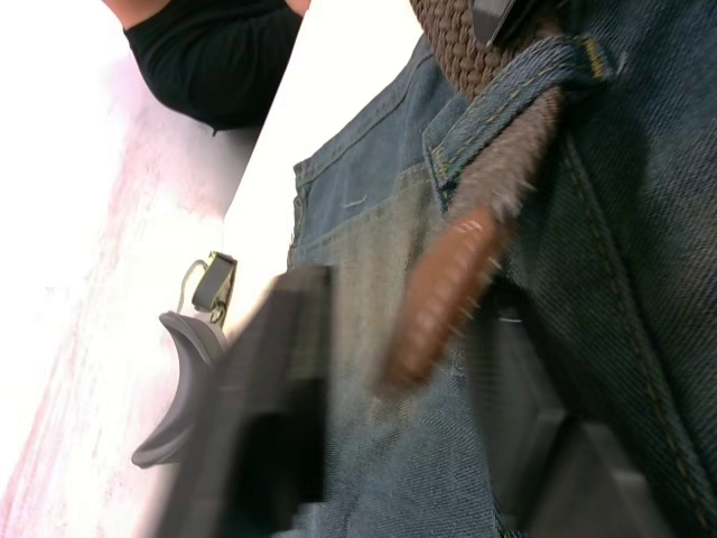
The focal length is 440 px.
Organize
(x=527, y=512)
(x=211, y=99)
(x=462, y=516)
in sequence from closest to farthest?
(x=527, y=512)
(x=462, y=516)
(x=211, y=99)

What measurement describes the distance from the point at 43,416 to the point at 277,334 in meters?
0.627

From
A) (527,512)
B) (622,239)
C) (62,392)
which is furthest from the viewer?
(62,392)

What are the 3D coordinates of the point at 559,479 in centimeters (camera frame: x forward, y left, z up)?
(6.1, -2.8, -3.0)

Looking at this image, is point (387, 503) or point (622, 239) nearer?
point (622, 239)

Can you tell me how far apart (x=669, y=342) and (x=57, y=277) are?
73.4cm

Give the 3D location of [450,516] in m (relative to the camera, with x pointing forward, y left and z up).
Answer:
(0.133, -0.029, -0.076)

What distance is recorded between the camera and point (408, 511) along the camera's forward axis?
0.499 ft

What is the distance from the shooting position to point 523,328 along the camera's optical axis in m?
0.071

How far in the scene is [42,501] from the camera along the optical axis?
19.61 inches

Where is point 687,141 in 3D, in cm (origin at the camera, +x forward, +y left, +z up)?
(9.3, -7.0, 2.7)

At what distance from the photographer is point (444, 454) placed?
5.65 inches

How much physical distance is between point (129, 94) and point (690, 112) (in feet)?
3.111

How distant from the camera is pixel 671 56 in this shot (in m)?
0.097

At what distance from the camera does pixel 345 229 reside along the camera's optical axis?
0.257m

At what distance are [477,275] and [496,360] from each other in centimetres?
1.4

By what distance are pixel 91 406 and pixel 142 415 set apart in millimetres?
64

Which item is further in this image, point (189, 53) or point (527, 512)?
point (189, 53)

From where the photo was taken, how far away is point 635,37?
0.102 metres

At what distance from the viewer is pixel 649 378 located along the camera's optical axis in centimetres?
8.3

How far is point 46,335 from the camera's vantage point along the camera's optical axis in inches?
23.04

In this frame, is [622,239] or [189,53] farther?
[189,53]

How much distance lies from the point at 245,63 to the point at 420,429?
2.393 ft
